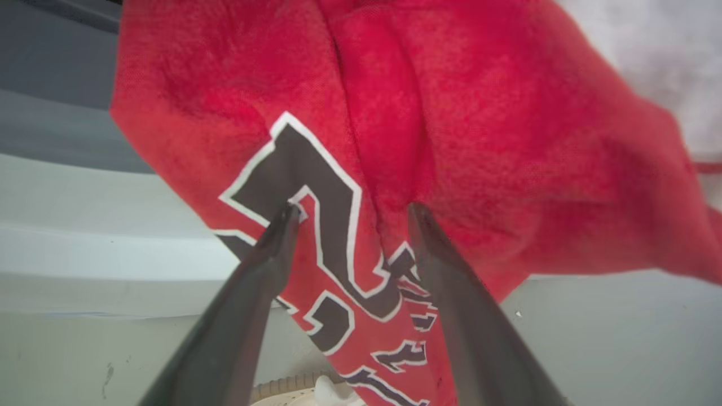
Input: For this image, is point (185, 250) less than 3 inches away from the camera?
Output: no
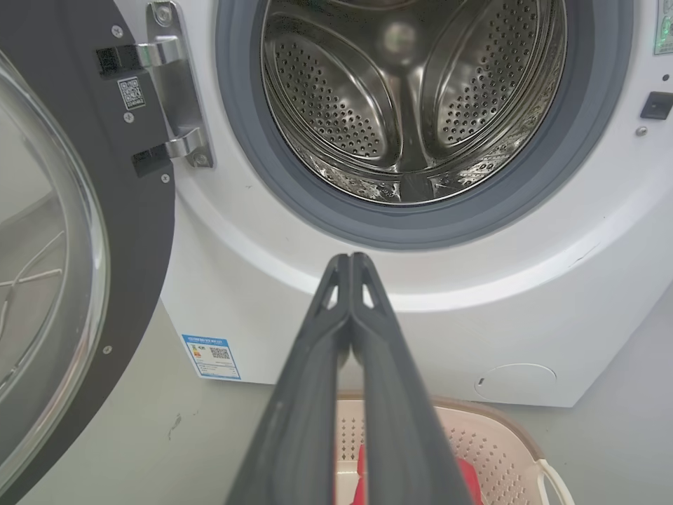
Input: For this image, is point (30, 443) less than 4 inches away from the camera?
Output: no
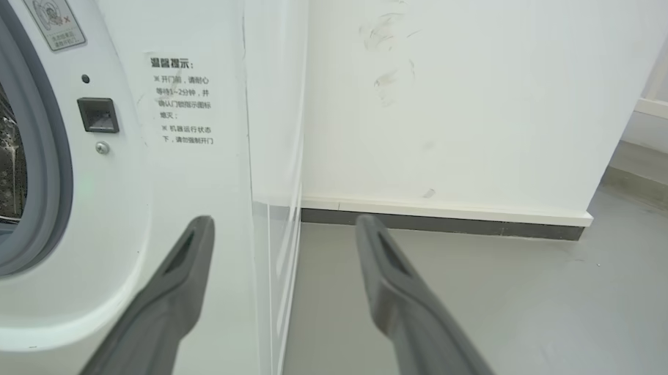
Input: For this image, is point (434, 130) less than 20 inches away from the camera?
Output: no
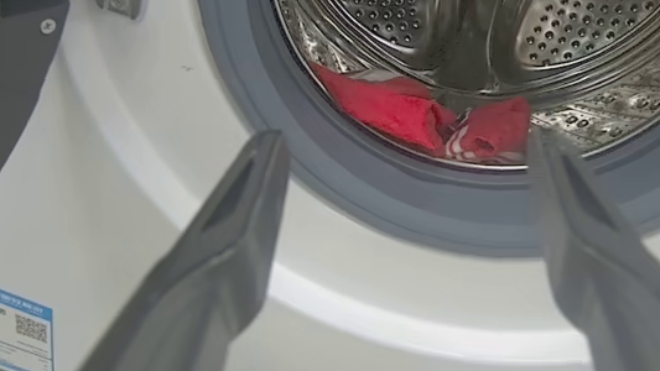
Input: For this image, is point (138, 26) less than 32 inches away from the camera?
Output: yes
